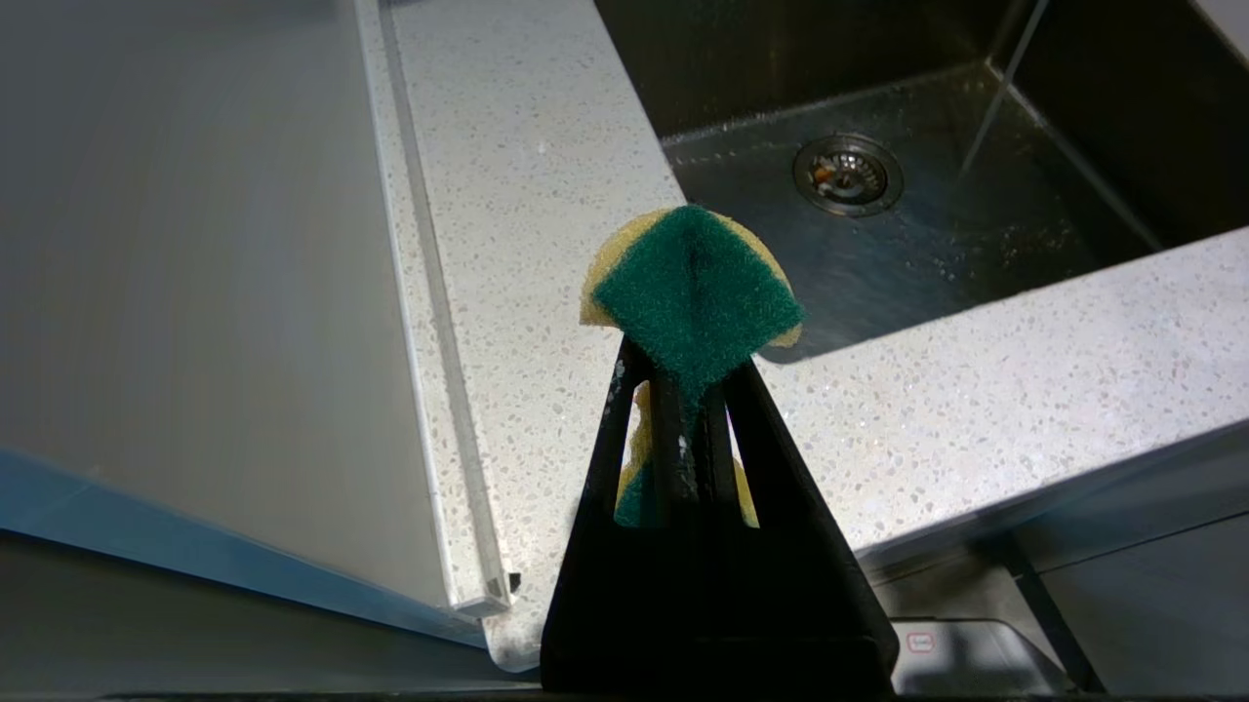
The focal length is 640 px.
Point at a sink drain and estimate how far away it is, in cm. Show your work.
Pixel: (847, 174)
Endpoints: (794, 175), (901, 175)
Apparent size = 901 − 794 = 107 px
Actual size ≈ 11.6 cm
Depth = focal length × actual size / apparent size = 640 × 11.6 / 107 = 69.4 cm
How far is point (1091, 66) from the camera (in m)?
0.62
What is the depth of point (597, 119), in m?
0.44
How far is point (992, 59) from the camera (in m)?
0.74
